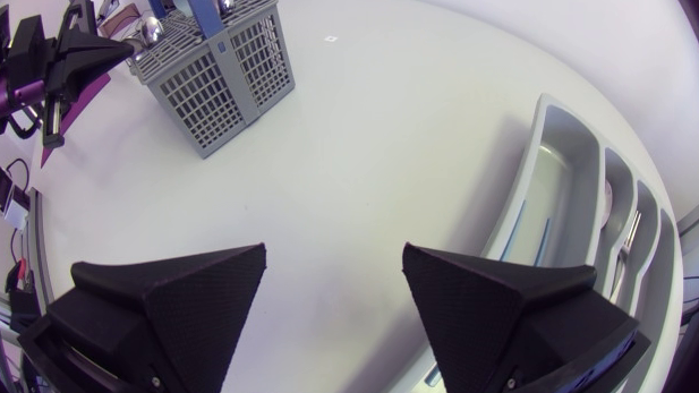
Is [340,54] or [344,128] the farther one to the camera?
[340,54]

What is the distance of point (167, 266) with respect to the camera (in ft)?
0.182

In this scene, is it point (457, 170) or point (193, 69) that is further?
point (457, 170)

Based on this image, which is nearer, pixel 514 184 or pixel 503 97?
pixel 514 184

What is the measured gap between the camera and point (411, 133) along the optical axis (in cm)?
24.9

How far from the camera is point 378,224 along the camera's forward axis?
207mm

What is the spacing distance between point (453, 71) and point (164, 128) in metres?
0.406

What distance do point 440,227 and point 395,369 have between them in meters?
0.118

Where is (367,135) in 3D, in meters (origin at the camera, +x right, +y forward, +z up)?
(0.018, 0.250, 0.060)

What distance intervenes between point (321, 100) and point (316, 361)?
0.853 ft

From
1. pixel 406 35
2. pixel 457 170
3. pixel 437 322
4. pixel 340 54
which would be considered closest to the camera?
pixel 437 322

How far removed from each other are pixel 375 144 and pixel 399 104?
0.210 ft

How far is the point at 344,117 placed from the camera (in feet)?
0.864

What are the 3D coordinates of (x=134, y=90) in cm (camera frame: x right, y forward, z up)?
(-44.3, 35.8, 21.5)

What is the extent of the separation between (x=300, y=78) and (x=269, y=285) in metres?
0.249

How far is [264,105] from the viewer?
265 millimetres

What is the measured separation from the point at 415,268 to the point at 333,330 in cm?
10.6

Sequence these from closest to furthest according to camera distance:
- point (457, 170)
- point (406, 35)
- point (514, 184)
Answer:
point (514, 184)
point (457, 170)
point (406, 35)

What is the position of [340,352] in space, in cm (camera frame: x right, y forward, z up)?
(-0.5, 16.2, -11.3)

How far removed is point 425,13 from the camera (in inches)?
15.45

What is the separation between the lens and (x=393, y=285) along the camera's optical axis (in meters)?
0.183

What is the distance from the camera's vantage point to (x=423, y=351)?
12.5 cm

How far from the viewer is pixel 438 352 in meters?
0.074
